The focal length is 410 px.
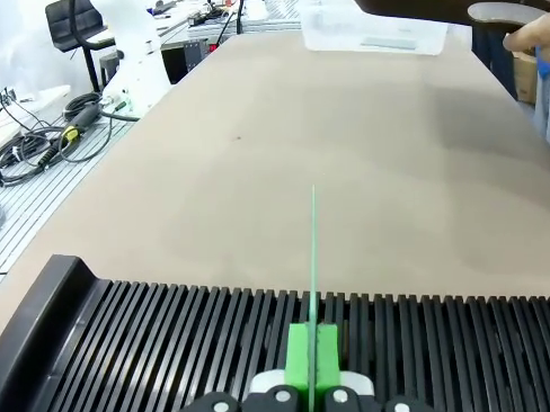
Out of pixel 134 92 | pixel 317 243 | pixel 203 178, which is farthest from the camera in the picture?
pixel 134 92

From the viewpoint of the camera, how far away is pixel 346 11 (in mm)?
721

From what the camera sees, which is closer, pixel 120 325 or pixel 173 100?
pixel 120 325

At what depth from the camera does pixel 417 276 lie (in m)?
0.287

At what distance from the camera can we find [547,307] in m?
0.219

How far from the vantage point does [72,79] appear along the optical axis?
10.134 ft

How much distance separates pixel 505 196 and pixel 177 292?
31.7 cm

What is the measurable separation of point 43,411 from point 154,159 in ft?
1.127

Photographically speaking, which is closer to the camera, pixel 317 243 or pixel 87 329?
pixel 87 329

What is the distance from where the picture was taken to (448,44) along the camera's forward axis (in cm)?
83.8

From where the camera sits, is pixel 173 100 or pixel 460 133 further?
pixel 173 100

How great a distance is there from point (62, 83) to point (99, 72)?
34.9 centimetres

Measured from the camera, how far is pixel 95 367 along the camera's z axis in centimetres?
22.4

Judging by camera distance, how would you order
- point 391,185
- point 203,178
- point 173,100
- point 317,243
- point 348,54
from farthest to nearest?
point 348,54 > point 173,100 > point 203,178 > point 391,185 > point 317,243

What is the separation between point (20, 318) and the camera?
23.1 cm

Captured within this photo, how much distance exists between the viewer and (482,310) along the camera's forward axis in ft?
0.749

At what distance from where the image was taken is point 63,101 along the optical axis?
120.5cm

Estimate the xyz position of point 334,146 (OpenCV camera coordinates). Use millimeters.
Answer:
(68, -69, 461)

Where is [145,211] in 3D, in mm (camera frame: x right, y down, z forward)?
(-132, 4, 399)

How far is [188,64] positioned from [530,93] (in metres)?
2.465

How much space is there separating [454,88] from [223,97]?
0.379 meters

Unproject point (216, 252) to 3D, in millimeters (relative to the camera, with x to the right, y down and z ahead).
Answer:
(-49, 39, 336)

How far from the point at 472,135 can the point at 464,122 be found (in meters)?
0.042
